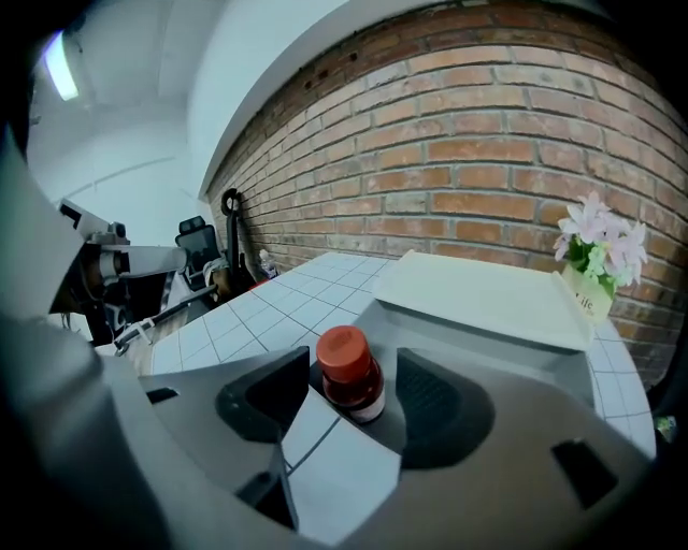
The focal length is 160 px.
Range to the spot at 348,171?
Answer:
about 0.437 m
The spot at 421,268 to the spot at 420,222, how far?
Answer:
about 0.211 m
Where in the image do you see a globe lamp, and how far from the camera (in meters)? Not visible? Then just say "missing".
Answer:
missing
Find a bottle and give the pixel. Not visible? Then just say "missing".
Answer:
348,373
